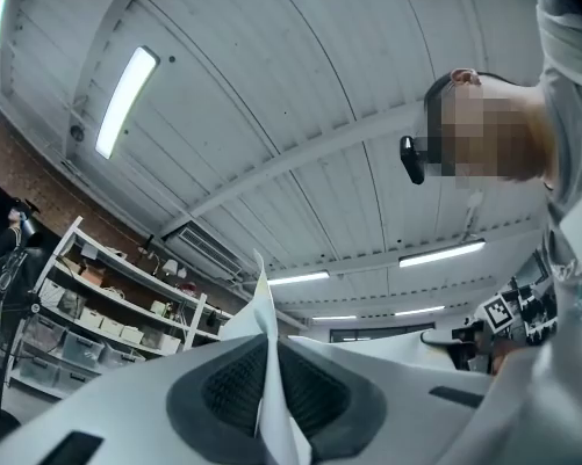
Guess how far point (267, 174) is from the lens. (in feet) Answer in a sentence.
The distance from the camera to point (267, 174) is 5.2 feet.

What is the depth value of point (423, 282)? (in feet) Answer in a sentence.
From where the picture was taken, point (423, 282) is about 10.7 feet away.

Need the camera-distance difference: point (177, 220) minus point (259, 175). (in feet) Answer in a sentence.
The camera's distance to point (177, 220) is greater than its distance to point (259, 175) by 2.1 feet.

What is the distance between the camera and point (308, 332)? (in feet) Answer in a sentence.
Seen from the camera, point (308, 332) lies at a depth of 18.5 feet.

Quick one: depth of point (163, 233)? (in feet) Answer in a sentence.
The camera is separated from point (163, 233) by 8.2 feet.

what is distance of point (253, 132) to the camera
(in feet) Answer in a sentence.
The distance between the lens and point (253, 132) is 4.9 feet.

